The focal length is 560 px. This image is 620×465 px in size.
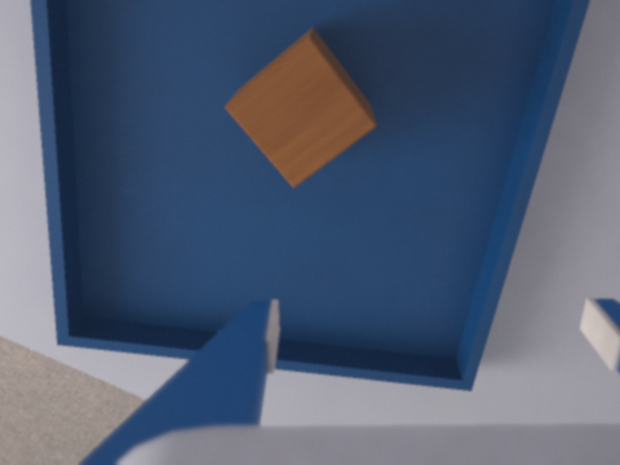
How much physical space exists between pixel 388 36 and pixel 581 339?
21.6 cm

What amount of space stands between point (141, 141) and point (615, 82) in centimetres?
24.1

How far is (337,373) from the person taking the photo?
0.323m

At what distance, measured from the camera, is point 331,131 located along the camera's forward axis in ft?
0.784

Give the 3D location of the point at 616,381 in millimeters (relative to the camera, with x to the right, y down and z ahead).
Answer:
(194, 95, 348)

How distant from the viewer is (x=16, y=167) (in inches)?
11.92

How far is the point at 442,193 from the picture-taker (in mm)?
297

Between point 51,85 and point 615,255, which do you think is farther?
point 615,255

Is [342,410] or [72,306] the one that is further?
[342,410]

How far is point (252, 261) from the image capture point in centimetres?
31.8

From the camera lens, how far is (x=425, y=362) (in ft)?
1.098

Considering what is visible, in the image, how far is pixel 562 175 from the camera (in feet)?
0.964

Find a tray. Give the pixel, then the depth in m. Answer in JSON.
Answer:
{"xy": [328, 246], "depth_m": 0.312}

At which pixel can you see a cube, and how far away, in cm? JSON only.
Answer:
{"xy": [302, 109], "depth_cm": 23.5}

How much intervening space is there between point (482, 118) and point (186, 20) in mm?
152

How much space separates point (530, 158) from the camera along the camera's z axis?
0.875 feet

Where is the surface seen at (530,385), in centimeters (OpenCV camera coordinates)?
(14.0, 9.7, 35.2)

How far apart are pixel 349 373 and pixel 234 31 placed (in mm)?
195

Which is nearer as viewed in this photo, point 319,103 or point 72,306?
point 319,103
